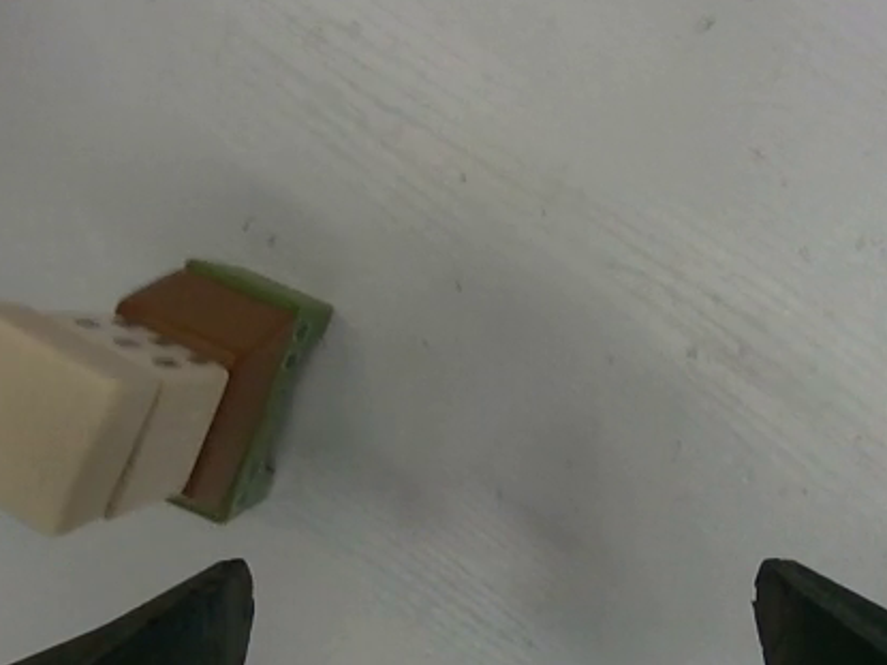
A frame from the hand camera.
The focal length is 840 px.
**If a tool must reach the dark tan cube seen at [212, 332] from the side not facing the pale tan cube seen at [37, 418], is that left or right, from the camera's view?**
right

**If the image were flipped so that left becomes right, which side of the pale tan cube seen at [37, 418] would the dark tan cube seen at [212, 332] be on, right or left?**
left

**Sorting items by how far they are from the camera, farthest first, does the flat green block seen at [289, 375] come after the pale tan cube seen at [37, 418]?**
no

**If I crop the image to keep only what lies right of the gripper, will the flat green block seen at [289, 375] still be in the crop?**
no

